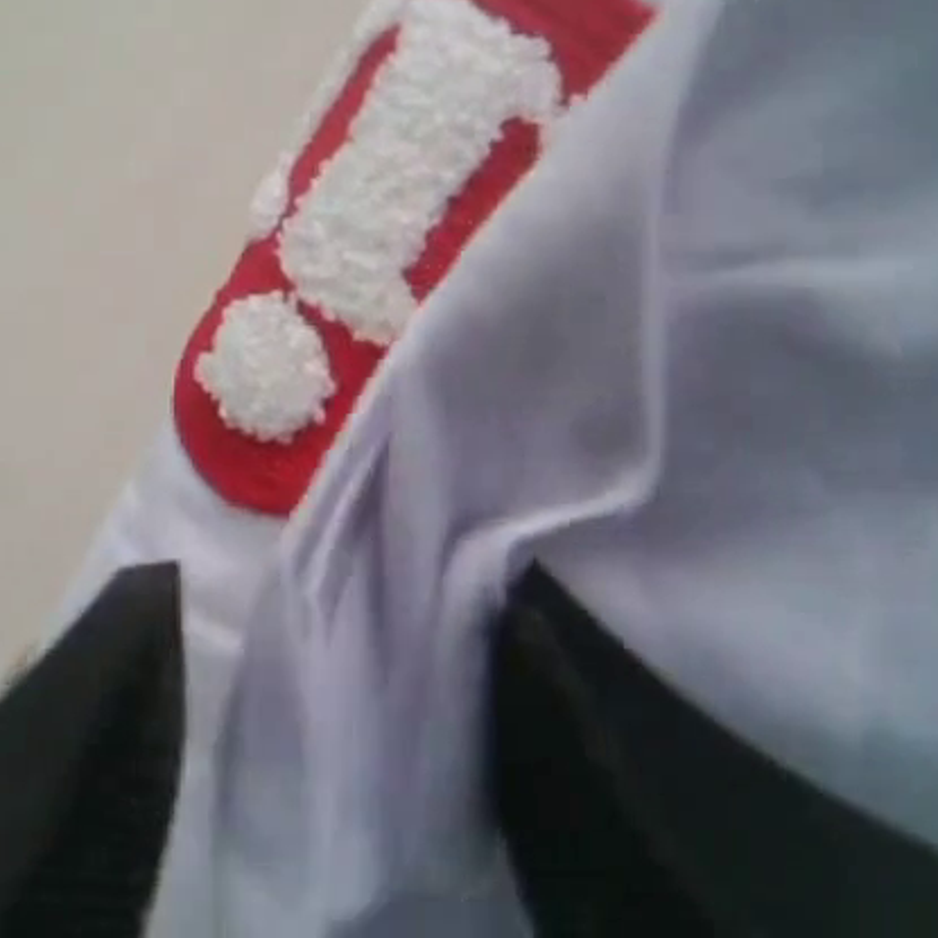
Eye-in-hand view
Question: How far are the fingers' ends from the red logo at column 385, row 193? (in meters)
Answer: The straight-line distance between the gripper tips and the red logo at column 385, row 193 is 0.065m.

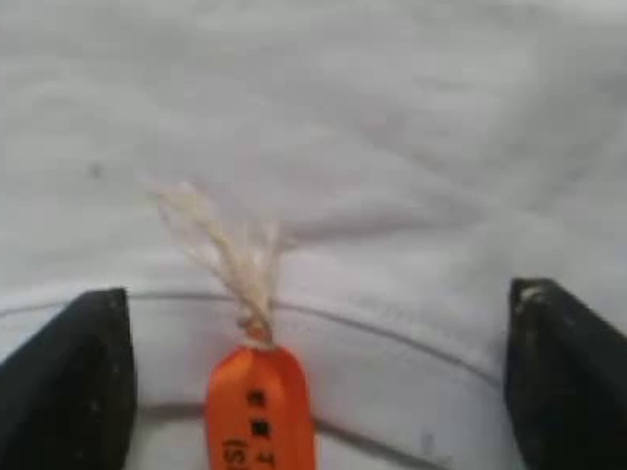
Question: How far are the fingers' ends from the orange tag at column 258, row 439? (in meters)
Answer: The straight-line distance between the gripper tips and the orange tag at column 258, row 439 is 0.020m.

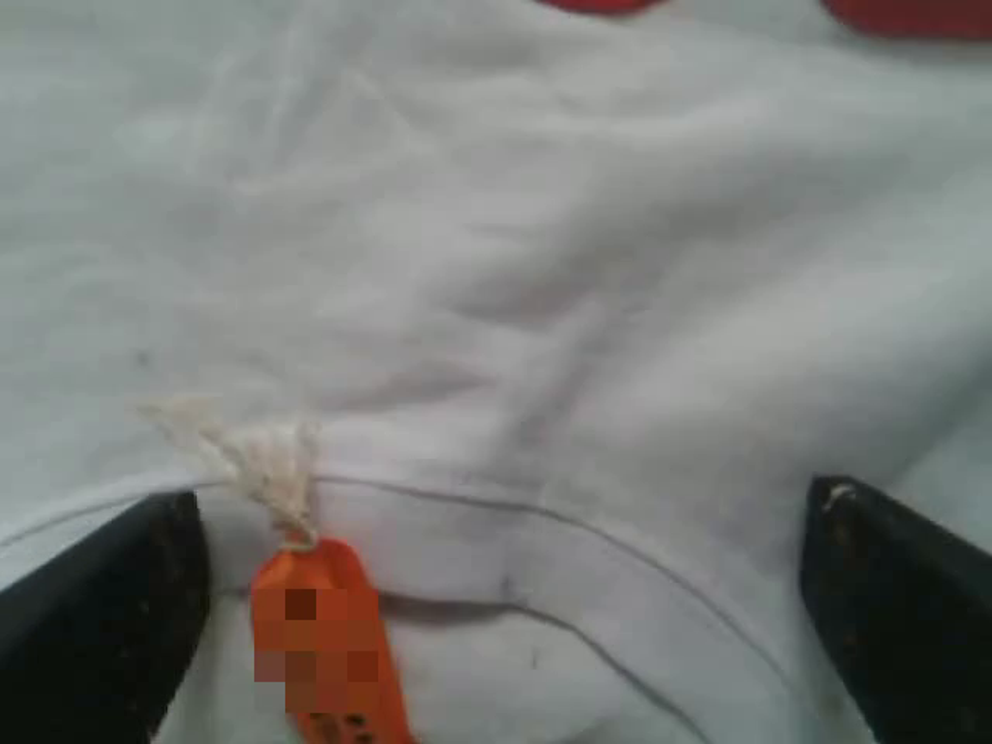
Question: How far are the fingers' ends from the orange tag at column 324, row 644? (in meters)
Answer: The straight-line distance between the gripper tips and the orange tag at column 324, row 644 is 0.032m.

